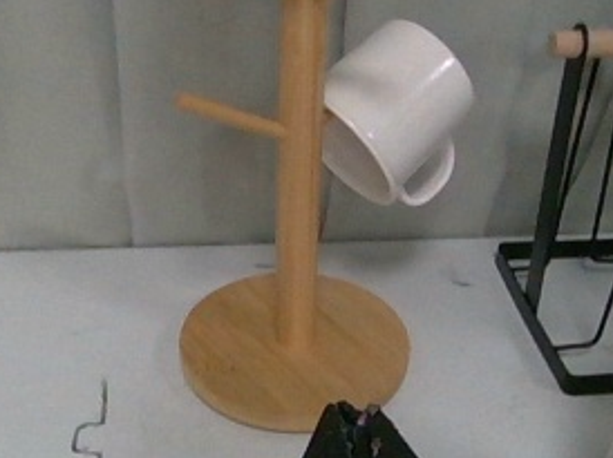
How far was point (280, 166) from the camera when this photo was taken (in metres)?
0.424

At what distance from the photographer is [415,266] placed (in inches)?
22.90

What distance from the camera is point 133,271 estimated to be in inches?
22.22

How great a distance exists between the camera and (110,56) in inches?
19.02

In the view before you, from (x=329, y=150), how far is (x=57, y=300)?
0.650 ft

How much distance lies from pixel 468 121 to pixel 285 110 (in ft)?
0.540

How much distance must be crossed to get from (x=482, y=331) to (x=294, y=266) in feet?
0.450

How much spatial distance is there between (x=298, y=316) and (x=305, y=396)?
1.69 inches

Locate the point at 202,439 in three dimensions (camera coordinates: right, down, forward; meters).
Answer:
(-0.052, 0.105, 0.443)

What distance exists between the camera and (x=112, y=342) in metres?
0.503

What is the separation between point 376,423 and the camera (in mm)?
95

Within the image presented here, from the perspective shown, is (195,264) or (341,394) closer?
(341,394)

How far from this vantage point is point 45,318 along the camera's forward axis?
0.521 meters

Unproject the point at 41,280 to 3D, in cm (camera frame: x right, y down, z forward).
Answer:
(-16.7, 3.2, 55.4)

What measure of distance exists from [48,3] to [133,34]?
47 mm

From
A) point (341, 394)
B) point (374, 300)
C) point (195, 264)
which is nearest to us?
point (341, 394)

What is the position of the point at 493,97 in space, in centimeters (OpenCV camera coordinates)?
(10.8, -7.7, 52.5)

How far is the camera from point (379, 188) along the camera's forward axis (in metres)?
0.451

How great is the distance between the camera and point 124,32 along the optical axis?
0.465m

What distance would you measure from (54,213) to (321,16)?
245mm

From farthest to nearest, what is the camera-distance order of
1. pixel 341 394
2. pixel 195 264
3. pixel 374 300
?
pixel 195 264 → pixel 374 300 → pixel 341 394

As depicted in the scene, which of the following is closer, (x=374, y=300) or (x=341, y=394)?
(x=341, y=394)
